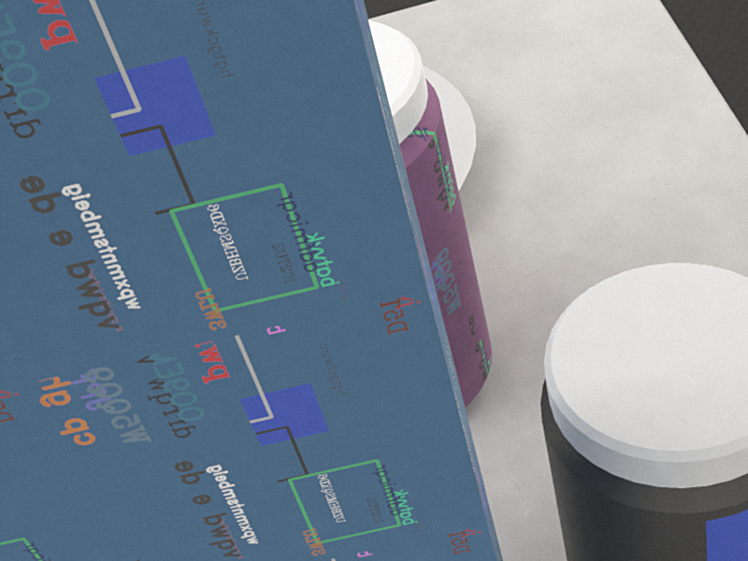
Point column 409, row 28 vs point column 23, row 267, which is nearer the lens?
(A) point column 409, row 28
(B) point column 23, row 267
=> B
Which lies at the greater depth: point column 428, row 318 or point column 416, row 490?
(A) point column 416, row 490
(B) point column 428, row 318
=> A
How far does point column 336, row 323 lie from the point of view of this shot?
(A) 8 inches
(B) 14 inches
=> A
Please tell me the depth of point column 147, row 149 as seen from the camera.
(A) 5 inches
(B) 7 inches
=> B
